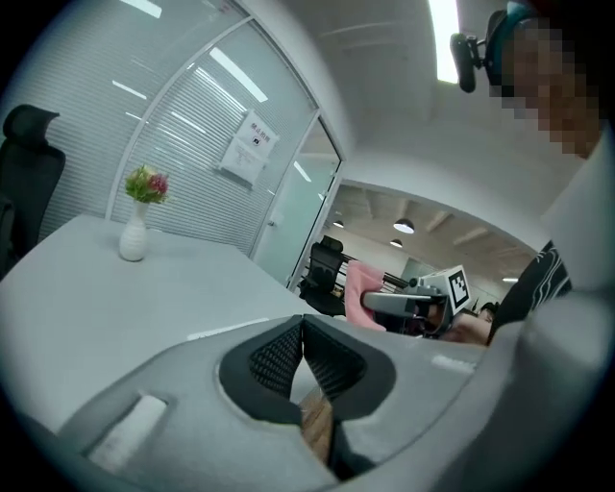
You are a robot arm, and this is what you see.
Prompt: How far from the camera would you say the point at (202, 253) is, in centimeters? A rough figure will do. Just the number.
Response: 68

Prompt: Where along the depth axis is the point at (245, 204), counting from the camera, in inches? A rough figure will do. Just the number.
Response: 44

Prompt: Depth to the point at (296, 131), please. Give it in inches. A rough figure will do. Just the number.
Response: 48

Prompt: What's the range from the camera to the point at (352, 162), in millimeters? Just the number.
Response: 2261

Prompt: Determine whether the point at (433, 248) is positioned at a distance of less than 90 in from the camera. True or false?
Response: False

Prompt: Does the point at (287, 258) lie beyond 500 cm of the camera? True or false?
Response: False

